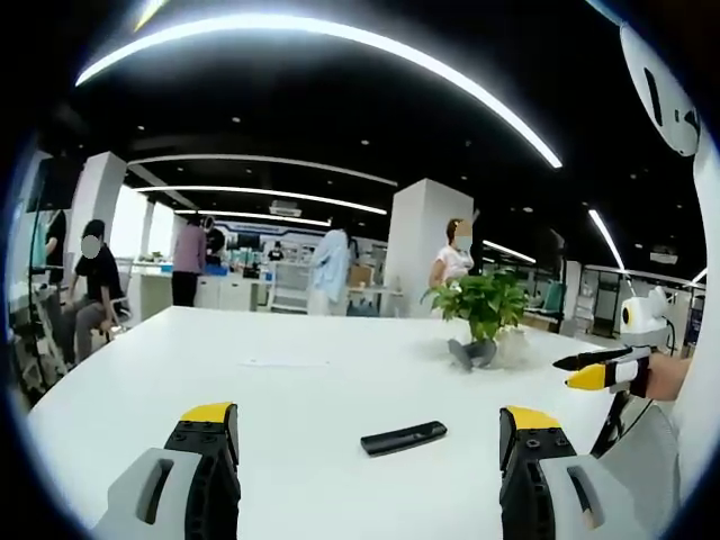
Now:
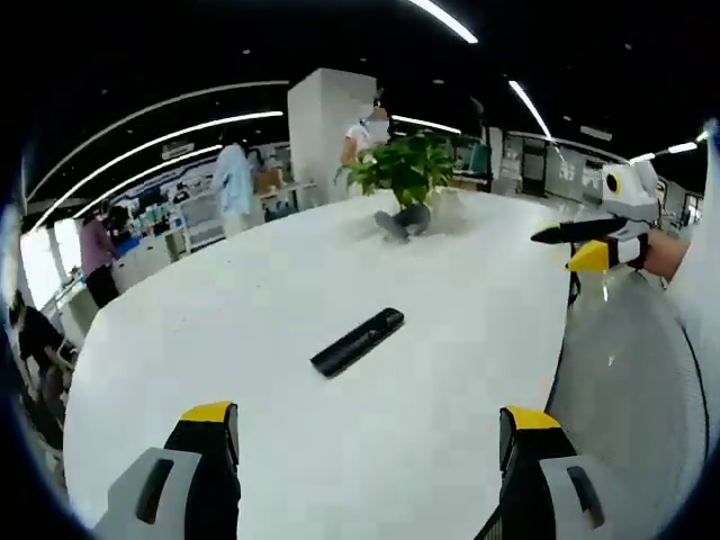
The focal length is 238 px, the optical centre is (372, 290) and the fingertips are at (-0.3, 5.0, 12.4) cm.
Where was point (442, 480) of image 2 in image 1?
out of view
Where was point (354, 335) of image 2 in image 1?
[402, 432]
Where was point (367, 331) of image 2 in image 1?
[413, 433]
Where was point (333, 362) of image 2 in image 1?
[379, 446]
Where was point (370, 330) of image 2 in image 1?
[417, 433]
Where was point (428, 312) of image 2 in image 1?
[470, 433]
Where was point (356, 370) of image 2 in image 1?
[395, 459]
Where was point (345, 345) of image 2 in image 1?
[392, 437]
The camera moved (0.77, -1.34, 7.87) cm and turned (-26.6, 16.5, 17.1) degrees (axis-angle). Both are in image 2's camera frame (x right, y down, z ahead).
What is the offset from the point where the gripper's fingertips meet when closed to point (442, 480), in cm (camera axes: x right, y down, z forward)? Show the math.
In image 1: out of view, so can't triangulate
Depth ≈ 15.9 cm
Right of the camera ≈ 6.5 cm
Down from the camera ≈ 17.5 cm
Offset = (right, down, depth) − fingertips = (6.5, 17.5, 15.9) − (-0.3, 5.0, 12.4) = (6.8, 12.5, 3.5) cm
Would the fingertips close on that exact spot? no
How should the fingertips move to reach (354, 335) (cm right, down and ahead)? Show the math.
In image 1: (402, 432)
Lens distortion: too large to triangulate
Depth ≈ 32.7 cm
Right of the camera = (x − centre x) × depth ÷ focal length = (354 − 372) × 32.7 ÷ 238 = -2.5 cm
Down from the camera = (y − centre y) × depth ÷ focal length = (335 − 290) × 32.7 ÷ 238 = 6.2 cm
Offset = (right, down, depth) − fingertips = (-2.5, 6.2, 32.7) − (-0.3, 5.0, 12.4) = (-2.2, 1.2, 20.3) cm
Would the fingertips close on that exact spot? no
